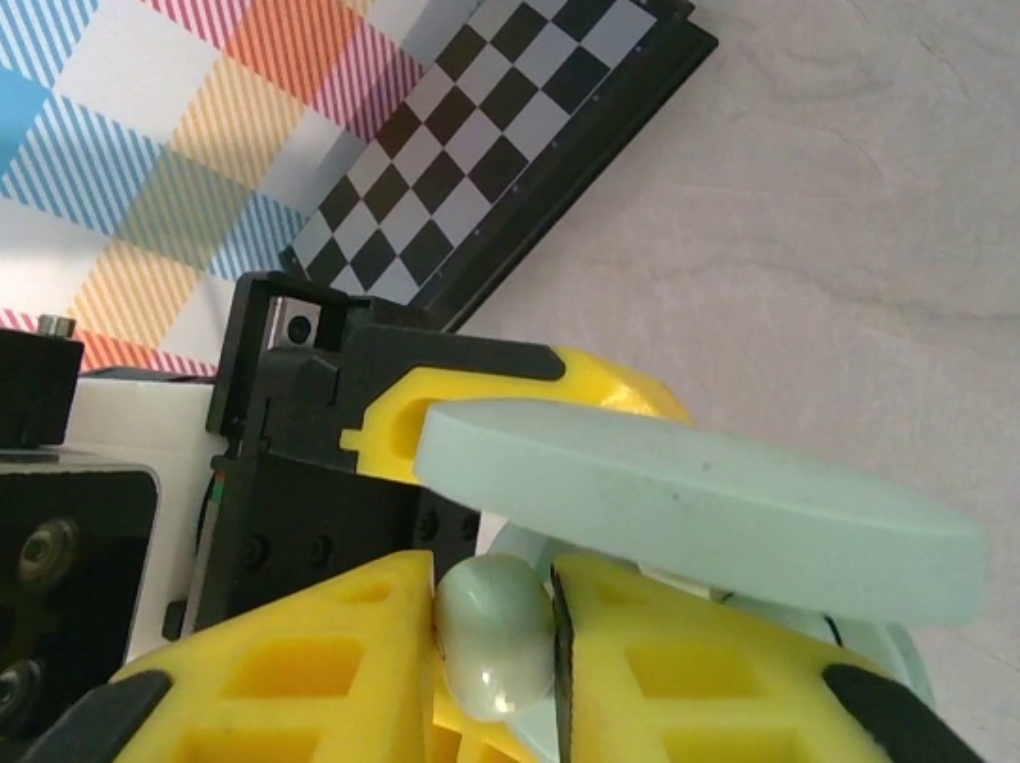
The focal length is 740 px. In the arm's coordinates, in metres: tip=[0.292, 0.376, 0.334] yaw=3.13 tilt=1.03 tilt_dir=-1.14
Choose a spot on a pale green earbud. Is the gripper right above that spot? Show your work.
Pale green earbud: at (496, 632)
Going straight down, the gripper lands at: (495, 592)
Offset right in the image ≈ 0.007 m
Offset up in the image ≈ -0.005 m
Image right, in the arm's axes = (cos(yaw), sin(yaw)) = (cos(3.13), sin(3.13)) = (-1.000, 0.012)
Image up, in the arm's axes = (-sin(yaw), cos(yaw)) = (-0.012, -1.000)
Move = offset right × image right + offset up × image up = 0.007 × (-1.000, 0.012) + (-0.005) × (-0.012, -1.000) = (-0.007, 0.005) m
New position = tip + move = (0.292, 0.376) + (-0.007, 0.005) = (0.285, 0.381) m
Distance to move = √((-0.007)² + 0.005²) = 0.009 m
Lined up (within 0.02 m)? 0.009 < 0.02, so yes
